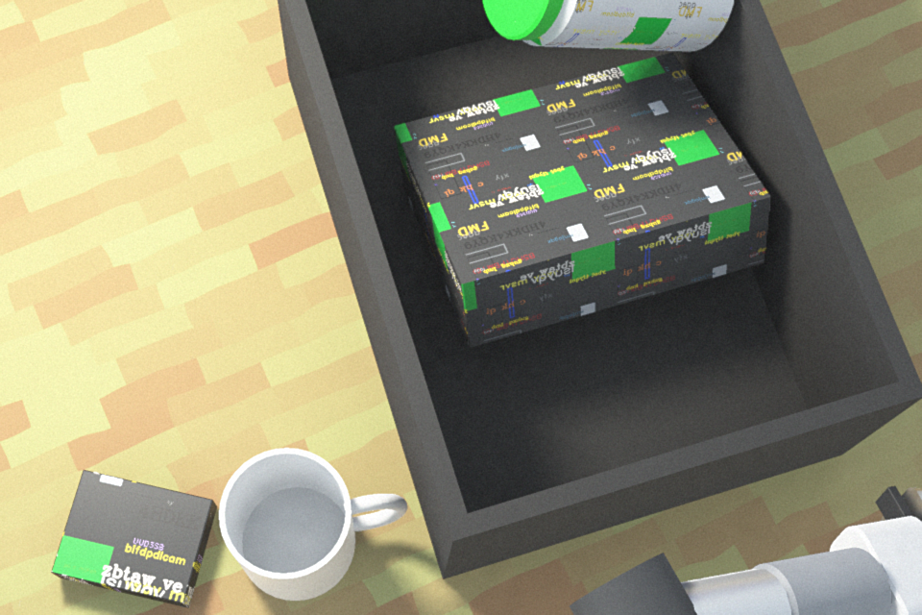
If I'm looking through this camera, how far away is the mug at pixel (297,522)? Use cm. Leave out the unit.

98.7

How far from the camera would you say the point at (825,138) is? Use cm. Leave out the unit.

110.2

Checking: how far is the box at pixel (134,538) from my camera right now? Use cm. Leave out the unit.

95.4

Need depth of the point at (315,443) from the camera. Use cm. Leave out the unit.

100.9

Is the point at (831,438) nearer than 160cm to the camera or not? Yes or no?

Yes

